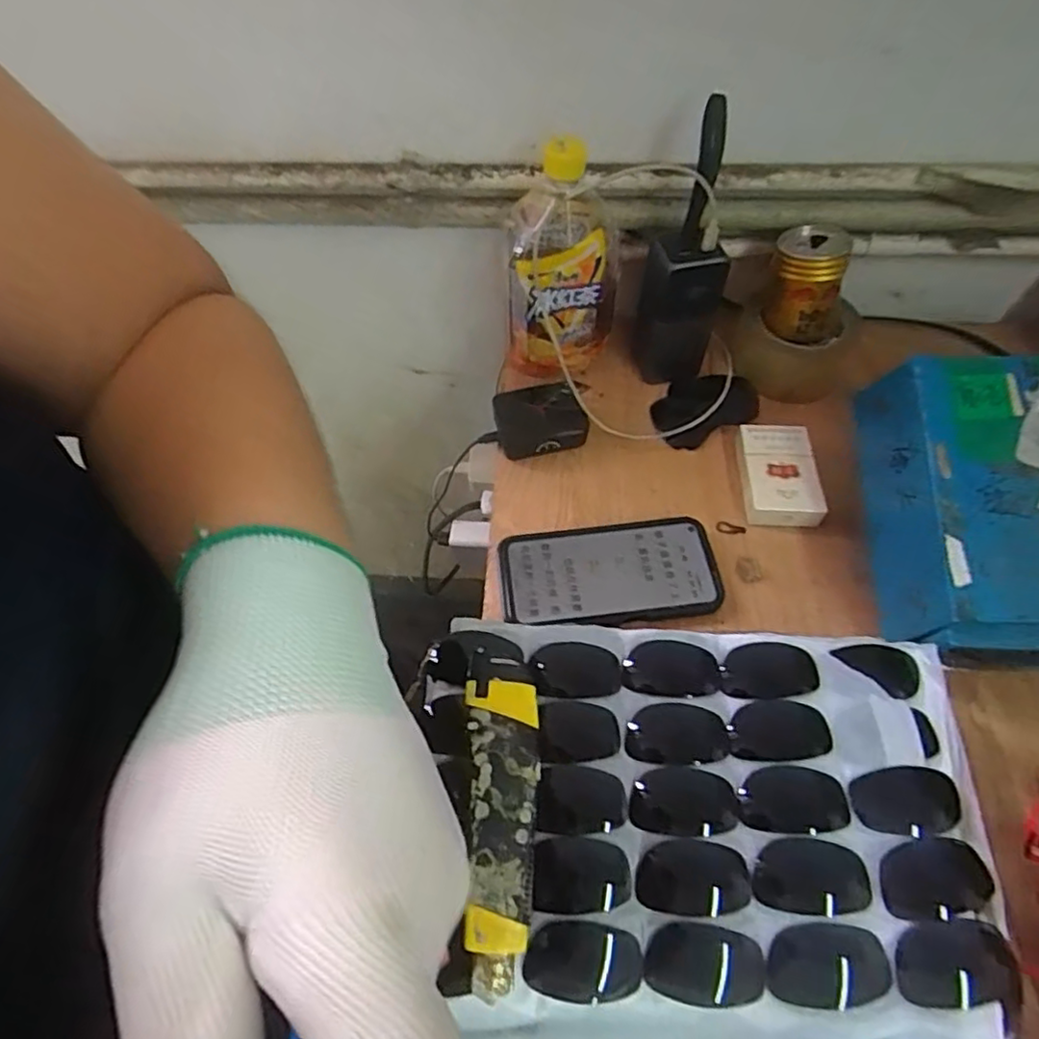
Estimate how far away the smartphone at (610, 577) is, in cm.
49.7
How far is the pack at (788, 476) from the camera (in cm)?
53.5
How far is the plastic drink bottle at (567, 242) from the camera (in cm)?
55.3
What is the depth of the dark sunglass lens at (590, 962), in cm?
32.9
